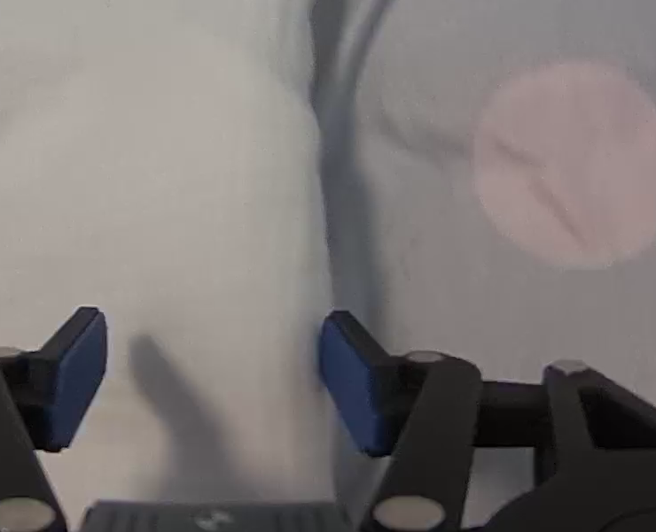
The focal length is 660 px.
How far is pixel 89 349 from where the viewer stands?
0.117 metres

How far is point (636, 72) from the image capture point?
0.665ft

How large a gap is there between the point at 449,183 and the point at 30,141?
0.142 m

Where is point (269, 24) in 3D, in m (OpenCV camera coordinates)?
(-0.017, -0.073, 0.191)

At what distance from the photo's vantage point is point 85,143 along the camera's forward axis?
20.1 centimetres

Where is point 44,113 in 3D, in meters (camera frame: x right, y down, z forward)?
(-0.097, -0.051, 0.209)

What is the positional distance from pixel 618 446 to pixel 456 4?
0.183 meters

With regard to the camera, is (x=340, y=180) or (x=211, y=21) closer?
(x=211, y=21)

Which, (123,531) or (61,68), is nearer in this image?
(123,531)

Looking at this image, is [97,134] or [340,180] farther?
[340,180]

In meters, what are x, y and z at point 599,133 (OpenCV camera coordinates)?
(0.091, -0.040, 0.203)

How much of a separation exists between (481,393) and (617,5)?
0.176 meters

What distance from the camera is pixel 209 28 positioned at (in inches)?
7.78

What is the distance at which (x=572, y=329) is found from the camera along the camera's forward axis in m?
0.195

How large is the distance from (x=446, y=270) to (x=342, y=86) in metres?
0.075

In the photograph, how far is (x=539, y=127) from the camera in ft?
0.685

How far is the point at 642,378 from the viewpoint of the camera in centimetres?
18.7

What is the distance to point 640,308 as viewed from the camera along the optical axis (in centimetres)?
19.1

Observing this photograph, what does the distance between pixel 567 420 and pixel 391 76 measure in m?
0.168

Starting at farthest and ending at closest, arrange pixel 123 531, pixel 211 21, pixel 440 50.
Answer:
pixel 440 50, pixel 211 21, pixel 123 531

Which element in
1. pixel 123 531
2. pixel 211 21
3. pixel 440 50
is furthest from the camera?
pixel 440 50

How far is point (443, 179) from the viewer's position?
0.215 metres

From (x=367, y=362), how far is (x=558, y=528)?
0.053m
